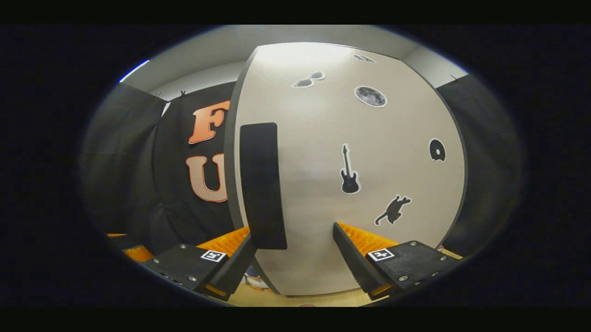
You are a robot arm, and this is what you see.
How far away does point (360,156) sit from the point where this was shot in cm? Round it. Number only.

16

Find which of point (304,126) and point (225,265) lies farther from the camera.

point (304,126)

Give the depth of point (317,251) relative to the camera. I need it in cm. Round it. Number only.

16

